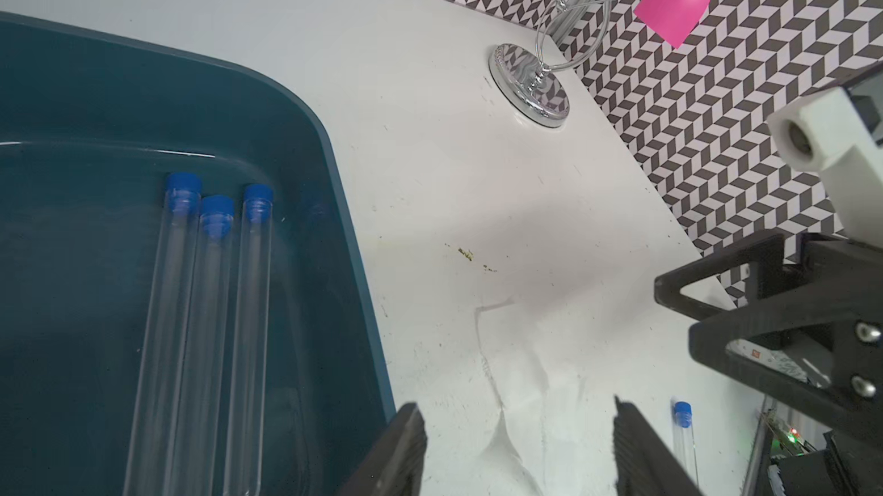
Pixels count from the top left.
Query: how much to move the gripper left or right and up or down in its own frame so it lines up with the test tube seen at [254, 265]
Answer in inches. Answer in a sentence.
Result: Go 5.9 inches to the left and 2.1 inches down.
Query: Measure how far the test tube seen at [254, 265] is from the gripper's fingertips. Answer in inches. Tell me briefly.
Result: approx 8.0 inches
